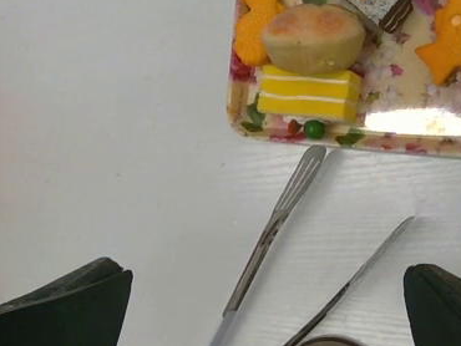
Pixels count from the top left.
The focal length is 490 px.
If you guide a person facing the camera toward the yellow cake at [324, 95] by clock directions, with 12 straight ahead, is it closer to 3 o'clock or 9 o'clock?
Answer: 9 o'clock
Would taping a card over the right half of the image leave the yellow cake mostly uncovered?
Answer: no
